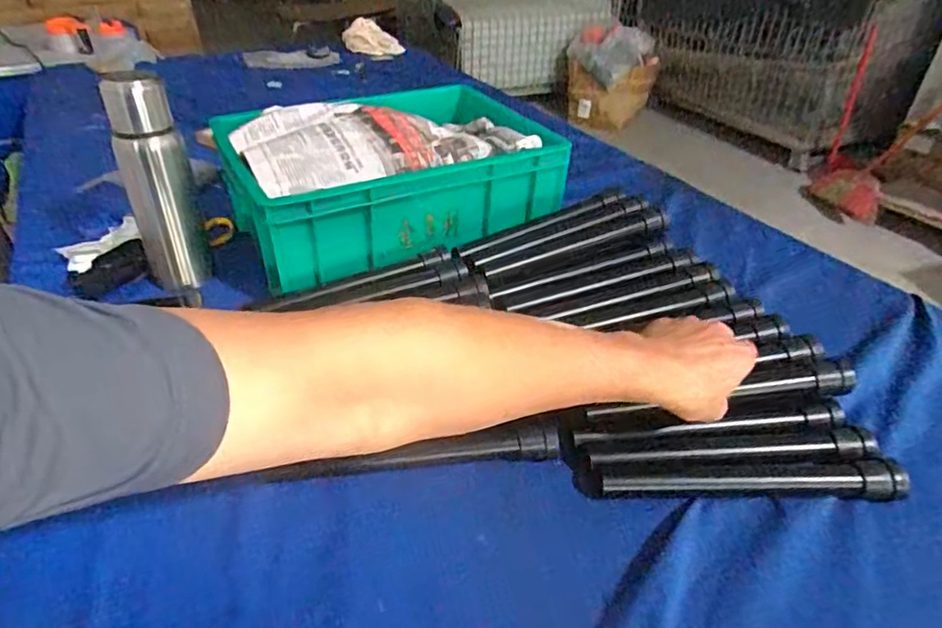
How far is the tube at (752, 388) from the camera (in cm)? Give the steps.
Endpoints: (585, 419), (855, 370)
Physical size ~ 24.8 cm
Size in pixels = sqrt((855 - 585)**2 + (419 - 370)**2) = 274 px
Focal length ~ 590 px
Depth = focal length * physical size / size in pixels = 590 * 24.8 / 274 = 53.4 cm
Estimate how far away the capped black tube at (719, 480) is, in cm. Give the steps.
Endpoints: (573, 478), (908, 478)
Physical size ~ 27.8 cm
Size in pixels = 908 - 573 = 335 px
Depth = focal length * physical size / size in pixels = 590 * 27.8 / 335 = 49.0 cm
